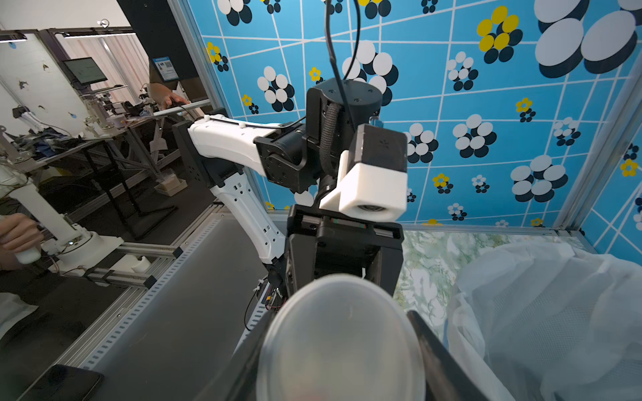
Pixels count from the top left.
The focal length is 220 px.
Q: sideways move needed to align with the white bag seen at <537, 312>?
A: 11.5 in right, roughly.
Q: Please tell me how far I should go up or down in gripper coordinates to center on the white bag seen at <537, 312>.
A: In the tool frame, the vertical correction needed to align with the white bag seen at <537, 312> is 7.7 in down.
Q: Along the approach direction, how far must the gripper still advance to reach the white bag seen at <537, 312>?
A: The white bag seen at <537, 312> is 6.2 in ahead.
